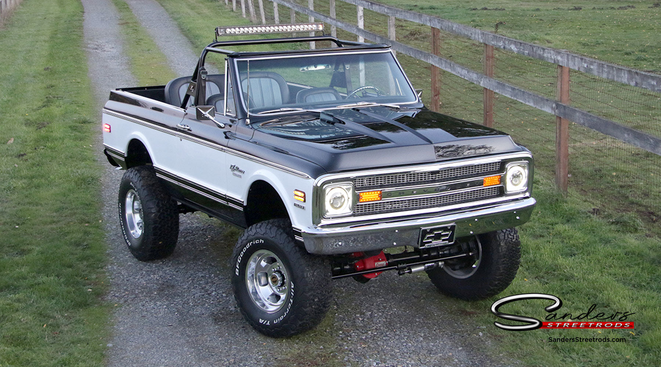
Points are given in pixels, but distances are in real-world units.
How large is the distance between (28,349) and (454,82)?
11.1 meters

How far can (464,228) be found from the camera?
16.4 feet

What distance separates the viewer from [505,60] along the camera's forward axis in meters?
15.9

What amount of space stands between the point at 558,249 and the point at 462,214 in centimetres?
202

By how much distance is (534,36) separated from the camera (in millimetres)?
18375

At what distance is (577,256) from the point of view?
646 cm

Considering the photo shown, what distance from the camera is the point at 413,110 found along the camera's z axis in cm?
607

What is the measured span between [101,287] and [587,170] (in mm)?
5719

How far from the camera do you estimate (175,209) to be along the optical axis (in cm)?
680

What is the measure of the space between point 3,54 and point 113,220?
12065 millimetres

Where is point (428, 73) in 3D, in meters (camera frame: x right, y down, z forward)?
(1.89, -2.13, 14.45)

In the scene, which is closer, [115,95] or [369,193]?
[369,193]

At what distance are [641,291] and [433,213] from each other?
1937mm

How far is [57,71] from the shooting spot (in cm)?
1633

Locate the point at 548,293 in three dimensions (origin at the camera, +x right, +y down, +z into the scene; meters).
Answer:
(1.68, 0.84, 5.78)

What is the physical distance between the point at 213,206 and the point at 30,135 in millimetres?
6421

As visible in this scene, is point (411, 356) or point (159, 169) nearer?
point (411, 356)

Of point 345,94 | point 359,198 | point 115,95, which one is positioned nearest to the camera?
point 359,198

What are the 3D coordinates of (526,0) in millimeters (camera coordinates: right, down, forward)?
(7235, -6746, 27688)

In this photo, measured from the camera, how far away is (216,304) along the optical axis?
5.83 m

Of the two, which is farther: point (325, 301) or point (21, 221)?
point (21, 221)

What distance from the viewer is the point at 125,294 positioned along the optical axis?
6.05 metres

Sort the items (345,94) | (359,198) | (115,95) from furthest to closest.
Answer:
(115,95)
(345,94)
(359,198)
